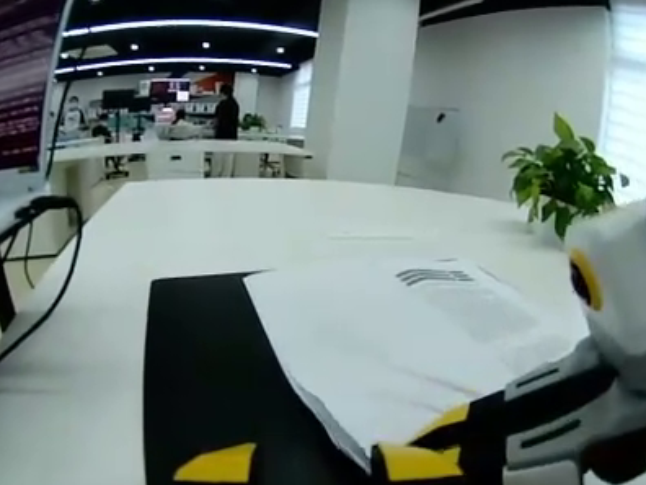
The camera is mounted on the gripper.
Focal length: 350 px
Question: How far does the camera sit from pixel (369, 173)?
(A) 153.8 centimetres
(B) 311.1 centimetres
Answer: (B)

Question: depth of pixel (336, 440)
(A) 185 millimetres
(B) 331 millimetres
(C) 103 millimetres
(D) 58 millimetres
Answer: (A)

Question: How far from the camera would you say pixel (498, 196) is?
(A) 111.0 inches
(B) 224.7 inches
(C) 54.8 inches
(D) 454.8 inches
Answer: (A)

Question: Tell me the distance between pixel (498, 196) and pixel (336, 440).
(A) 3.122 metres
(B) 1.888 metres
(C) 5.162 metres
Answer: (A)

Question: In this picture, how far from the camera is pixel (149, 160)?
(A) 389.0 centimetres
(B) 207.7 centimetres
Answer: (B)

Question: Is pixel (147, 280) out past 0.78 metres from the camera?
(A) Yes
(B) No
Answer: (B)

